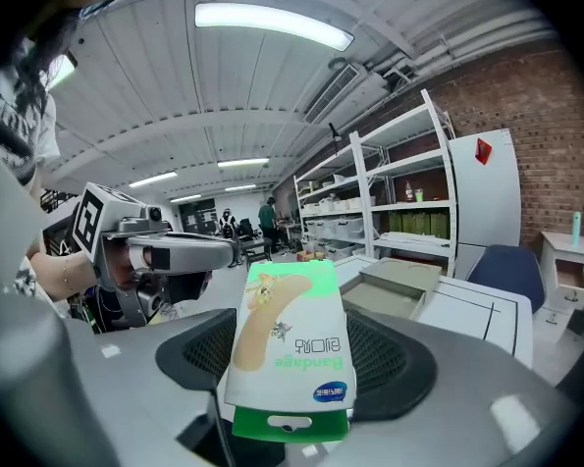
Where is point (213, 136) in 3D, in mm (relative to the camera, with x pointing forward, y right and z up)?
(2373, -1504, 1868)

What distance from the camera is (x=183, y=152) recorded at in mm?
2528

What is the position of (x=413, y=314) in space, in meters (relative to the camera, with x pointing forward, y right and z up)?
(0.255, 0.275, -0.182)

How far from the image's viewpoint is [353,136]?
1.58 m

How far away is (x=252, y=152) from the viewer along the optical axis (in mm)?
3449

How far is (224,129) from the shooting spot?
7.348ft

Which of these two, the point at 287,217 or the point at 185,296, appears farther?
the point at 287,217

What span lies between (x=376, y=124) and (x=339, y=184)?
1180 mm

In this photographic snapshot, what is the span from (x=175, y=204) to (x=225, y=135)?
14.013 feet

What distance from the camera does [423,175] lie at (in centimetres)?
141.7

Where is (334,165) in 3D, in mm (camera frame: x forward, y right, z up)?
(2438, 743, 1203)

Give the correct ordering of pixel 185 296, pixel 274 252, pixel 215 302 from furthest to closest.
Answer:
pixel 274 252 → pixel 215 302 → pixel 185 296

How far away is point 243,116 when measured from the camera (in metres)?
1.90

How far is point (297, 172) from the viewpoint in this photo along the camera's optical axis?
4471 millimetres

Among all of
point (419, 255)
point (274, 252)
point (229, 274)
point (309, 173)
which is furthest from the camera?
point (274, 252)

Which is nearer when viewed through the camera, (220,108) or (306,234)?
(220,108)

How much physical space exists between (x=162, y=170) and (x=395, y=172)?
4.76 meters

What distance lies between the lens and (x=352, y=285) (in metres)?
0.48

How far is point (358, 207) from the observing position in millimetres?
1871

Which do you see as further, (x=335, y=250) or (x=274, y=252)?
(x=274, y=252)

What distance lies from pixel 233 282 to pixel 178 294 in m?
2.78

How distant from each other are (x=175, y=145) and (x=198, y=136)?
538mm

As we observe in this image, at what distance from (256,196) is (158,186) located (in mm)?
3491
